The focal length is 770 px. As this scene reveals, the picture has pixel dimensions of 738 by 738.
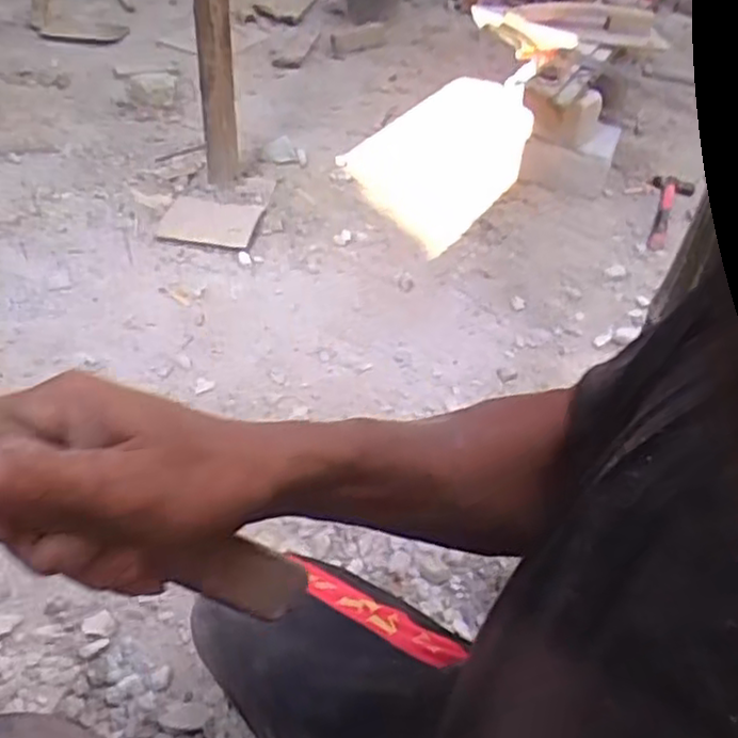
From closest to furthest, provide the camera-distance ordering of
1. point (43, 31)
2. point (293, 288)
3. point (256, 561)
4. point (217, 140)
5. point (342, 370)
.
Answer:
point (256, 561) → point (342, 370) → point (293, 288) → point (217, 140) → point (43, 31)

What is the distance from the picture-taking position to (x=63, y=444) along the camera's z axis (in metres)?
0.292

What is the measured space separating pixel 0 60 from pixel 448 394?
1.496 meters

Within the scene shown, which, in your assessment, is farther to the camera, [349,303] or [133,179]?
[133,179]

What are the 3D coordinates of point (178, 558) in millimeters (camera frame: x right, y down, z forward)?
(-82, 82, 334)

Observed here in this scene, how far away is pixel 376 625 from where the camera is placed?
629 millimetres

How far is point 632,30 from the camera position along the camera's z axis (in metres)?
1.771

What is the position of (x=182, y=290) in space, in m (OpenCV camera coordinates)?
(-0.324, -0.137, 1.349)

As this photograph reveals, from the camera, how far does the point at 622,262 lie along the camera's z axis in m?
1.500

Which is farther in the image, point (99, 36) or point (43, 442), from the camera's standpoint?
point (99, 36)

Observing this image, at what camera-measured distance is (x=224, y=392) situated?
1156mm

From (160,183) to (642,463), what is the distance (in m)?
1.310

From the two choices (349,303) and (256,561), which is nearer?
(256,561)

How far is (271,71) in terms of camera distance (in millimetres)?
1964

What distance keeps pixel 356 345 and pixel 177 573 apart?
0.941 meters

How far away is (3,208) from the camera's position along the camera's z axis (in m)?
1.475

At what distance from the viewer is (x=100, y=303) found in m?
1.306

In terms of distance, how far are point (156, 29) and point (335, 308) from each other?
1.363 meters

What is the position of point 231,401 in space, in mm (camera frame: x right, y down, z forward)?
(-203, 48, 1146)

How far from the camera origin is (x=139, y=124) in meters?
1.699

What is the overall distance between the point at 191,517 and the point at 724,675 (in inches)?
7.87

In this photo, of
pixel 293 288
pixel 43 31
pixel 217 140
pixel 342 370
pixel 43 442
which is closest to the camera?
pixel 43 442

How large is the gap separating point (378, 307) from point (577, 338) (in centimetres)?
34.9
